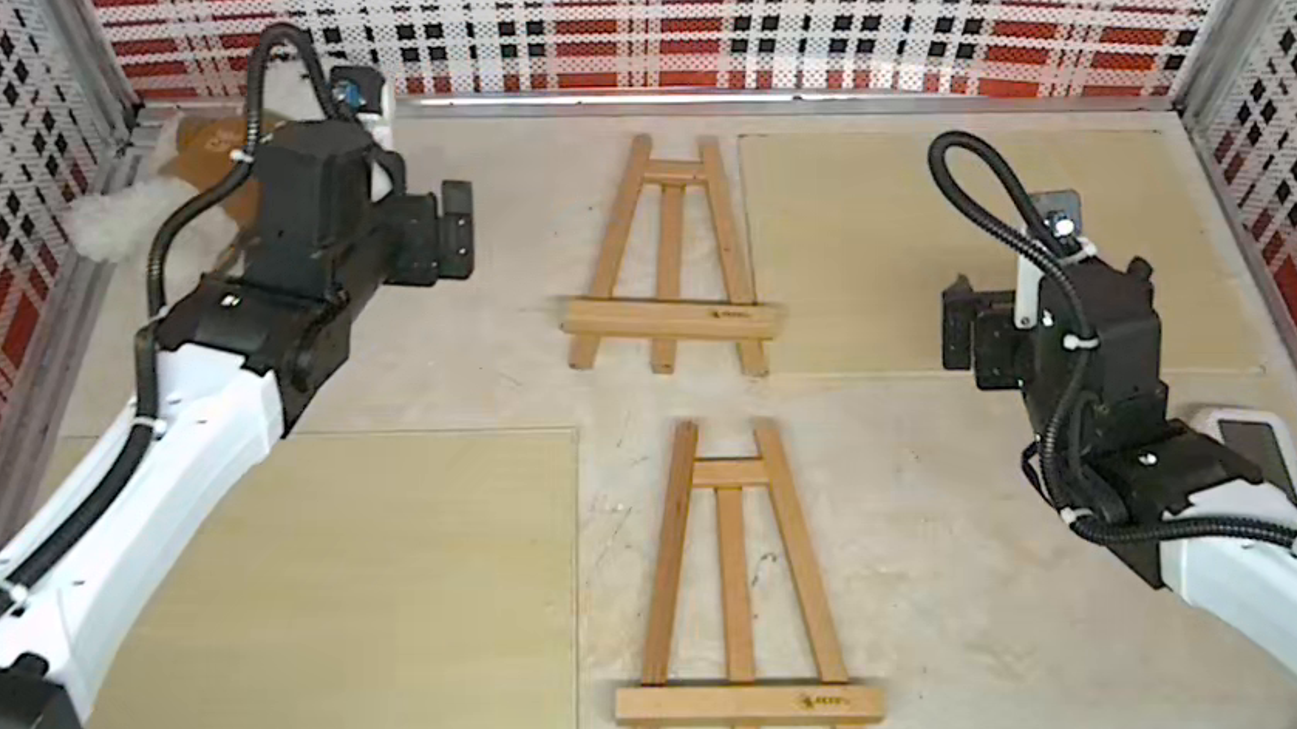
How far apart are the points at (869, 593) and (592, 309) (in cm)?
34.9
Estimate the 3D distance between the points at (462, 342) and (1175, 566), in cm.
62.7
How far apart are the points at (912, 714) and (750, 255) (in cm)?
43.6
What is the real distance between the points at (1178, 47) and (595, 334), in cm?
71.1
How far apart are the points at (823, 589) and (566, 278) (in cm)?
37.2
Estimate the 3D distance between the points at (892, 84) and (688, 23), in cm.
24.6
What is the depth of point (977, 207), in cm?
63.9
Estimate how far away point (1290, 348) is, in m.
1.096
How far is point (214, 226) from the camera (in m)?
1.042
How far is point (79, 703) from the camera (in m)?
0.443
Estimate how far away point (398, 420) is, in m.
0.992
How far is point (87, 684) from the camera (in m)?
0.446
